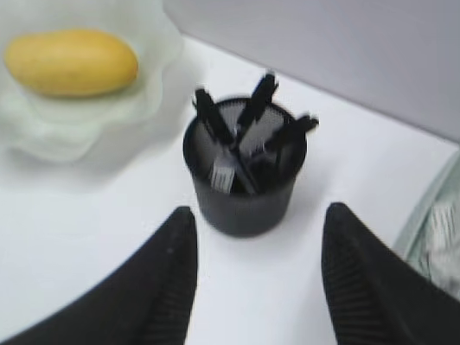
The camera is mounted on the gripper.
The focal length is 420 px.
end effector approach offset of the pen holder @ (x=239, y=213) ... 6.1 inches
the pen holder @ (x=239, y=213) lateral offset from the gripper axis ... left by 0.5 inches
